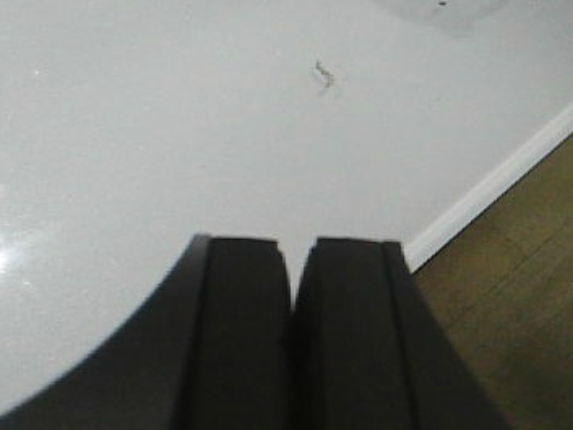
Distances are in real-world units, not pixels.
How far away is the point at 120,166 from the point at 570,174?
35.44 inches

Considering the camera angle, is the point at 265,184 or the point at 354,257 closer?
the point at 354,257

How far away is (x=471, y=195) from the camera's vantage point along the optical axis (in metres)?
0.357

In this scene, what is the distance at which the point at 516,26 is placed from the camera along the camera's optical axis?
0.393 m

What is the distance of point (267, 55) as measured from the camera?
399 millimetres

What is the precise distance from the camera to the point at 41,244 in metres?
0.366

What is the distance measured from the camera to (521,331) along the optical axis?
3.453 ft

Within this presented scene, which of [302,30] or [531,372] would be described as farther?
[531,372]

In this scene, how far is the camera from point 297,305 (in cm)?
10.8

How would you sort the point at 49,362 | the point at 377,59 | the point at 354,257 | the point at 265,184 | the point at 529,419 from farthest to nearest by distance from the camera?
the point at 529,419
the point at 377,59
the point at 265,184
the point at 49,362
the point at 354,257

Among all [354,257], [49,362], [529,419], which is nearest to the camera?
[354,257]

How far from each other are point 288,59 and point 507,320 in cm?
75.3

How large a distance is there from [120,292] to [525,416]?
780mm

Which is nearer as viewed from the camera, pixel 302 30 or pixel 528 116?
pixel 528 116

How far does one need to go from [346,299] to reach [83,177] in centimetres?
29.9

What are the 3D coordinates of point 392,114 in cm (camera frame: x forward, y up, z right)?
(37.9, 4.8, 5.1)

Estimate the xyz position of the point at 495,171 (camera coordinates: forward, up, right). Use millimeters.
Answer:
(361, 20, 95)

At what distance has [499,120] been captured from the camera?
0.372 m

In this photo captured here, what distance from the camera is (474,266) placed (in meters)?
1.094

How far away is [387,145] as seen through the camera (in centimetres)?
37.2

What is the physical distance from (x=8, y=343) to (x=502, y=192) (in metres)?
0.223

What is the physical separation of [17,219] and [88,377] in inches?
12.12

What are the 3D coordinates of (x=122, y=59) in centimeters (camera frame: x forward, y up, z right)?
(40.7, 8.0, -8.5)
